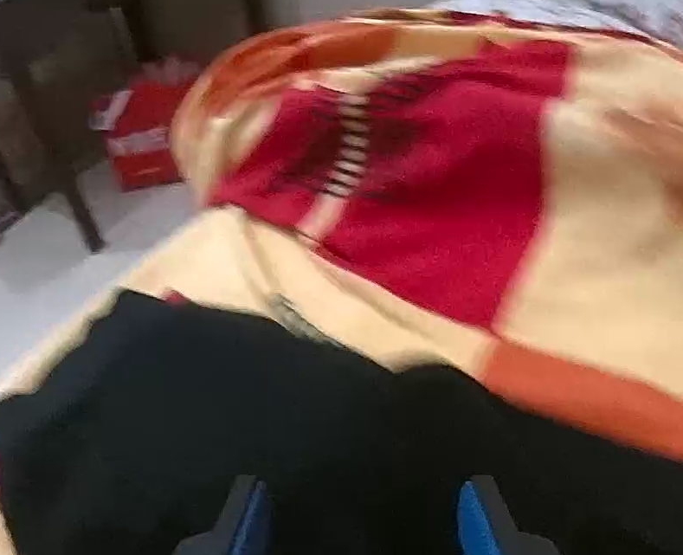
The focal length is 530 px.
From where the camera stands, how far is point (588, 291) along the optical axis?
9.04 inches

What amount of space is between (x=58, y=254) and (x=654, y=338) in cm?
167.7

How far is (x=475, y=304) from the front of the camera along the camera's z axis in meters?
0.243

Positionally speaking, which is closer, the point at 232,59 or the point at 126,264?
the point at 232,59

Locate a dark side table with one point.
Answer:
[109, 2]

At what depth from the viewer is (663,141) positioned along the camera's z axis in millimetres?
218

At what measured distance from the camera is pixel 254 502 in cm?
10.0

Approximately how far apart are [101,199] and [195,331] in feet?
5.653

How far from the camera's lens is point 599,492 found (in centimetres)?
13.5

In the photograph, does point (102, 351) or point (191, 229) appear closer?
point (102, 351)

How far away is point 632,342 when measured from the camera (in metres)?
0.206

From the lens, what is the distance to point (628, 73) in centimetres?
31.5

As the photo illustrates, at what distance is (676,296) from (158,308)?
0.244 meters

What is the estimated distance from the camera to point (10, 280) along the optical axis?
149.9cm

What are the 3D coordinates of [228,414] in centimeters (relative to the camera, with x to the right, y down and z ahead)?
(-3.9, 4.6, 17.6)

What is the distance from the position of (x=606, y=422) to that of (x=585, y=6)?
780 mm

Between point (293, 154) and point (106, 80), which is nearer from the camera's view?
point (293, 154)

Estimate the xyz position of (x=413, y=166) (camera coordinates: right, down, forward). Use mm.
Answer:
(40, -64, 300)
